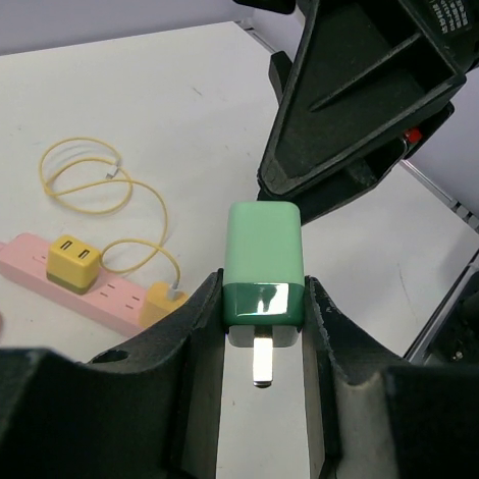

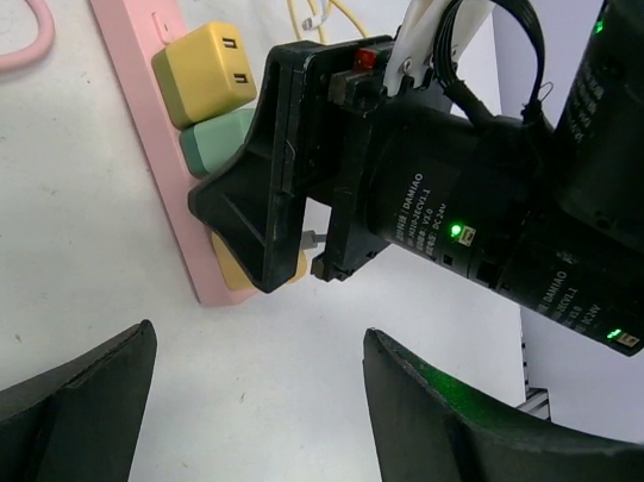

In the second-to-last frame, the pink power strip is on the left.
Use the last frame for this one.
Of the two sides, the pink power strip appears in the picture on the left.
